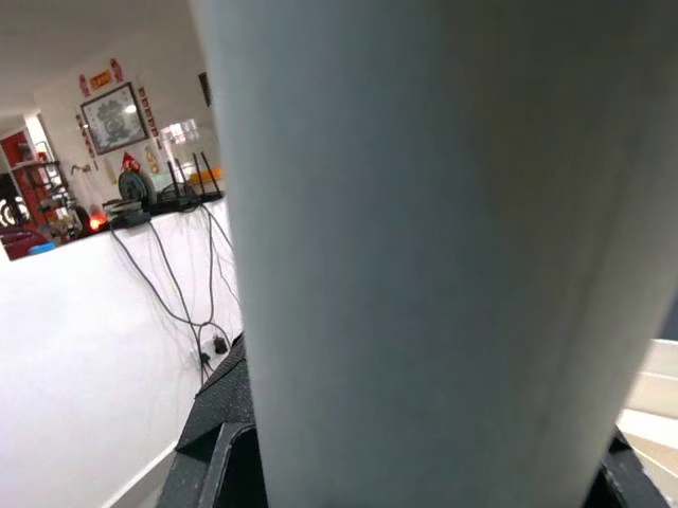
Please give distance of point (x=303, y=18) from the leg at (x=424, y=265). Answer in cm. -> 2.8 centimetres.
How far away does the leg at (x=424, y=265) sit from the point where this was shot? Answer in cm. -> 4.7 centimetres.
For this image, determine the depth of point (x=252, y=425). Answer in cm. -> 6.7 centimetres.
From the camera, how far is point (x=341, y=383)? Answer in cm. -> 5.5 centimetres.
